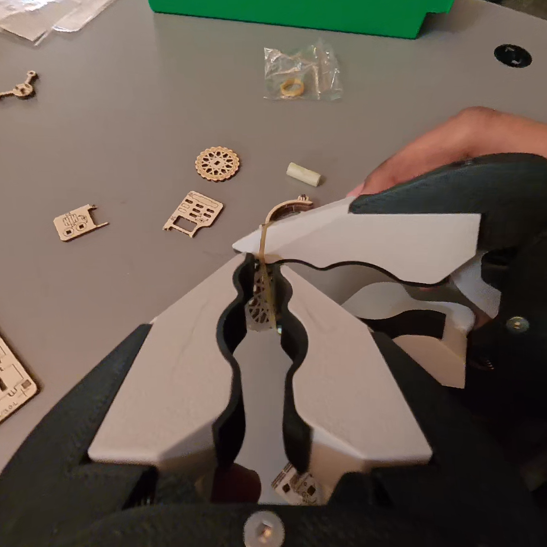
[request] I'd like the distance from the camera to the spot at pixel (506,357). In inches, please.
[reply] 4.6 in.
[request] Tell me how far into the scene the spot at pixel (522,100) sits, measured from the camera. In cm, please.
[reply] 32.1 cm.
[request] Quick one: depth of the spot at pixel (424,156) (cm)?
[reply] 13.8 cm.
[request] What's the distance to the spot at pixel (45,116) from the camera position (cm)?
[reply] 29.9 cm.
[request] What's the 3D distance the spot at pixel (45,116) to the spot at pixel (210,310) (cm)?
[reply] 29.8 cm.
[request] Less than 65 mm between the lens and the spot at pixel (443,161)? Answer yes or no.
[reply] No.
